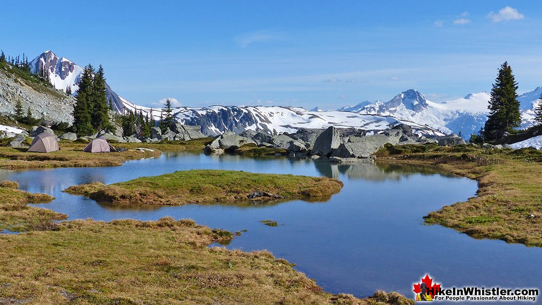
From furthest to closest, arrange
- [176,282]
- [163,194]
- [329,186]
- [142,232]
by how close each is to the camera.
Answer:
[329,186] > [163,194] > [142,232] > [176,282]

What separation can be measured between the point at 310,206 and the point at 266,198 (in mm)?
4946

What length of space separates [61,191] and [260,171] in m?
32.2

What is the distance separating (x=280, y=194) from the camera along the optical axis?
1730 inches

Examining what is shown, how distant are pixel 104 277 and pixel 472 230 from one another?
79.1 ft

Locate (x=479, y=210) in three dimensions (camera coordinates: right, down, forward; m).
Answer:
(16.92, 4.74, 34.00)

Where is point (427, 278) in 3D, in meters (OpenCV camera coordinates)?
(7.49, 6.04, 20.00)

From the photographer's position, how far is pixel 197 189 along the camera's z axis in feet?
140

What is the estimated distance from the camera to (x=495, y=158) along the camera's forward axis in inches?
2895

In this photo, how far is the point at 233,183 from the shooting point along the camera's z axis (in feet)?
148

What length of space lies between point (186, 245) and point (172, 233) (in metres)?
2.99

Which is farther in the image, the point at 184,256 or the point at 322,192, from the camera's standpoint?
the point at 322,192

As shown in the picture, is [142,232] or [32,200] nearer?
[142,232]

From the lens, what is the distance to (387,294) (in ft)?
58.3

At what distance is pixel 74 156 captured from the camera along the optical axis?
74705mm

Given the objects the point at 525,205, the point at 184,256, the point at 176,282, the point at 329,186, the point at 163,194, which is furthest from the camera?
the point at 329,186

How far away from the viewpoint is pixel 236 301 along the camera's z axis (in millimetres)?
15780

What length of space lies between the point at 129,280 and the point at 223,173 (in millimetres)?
32496

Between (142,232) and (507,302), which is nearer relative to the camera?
(507,302)

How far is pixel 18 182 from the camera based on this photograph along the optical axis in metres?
48.0

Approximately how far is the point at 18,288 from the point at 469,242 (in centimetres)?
2502

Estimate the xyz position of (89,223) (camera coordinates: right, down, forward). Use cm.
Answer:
(-1226, 479, 2826)

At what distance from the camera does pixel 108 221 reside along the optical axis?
97.4 ft
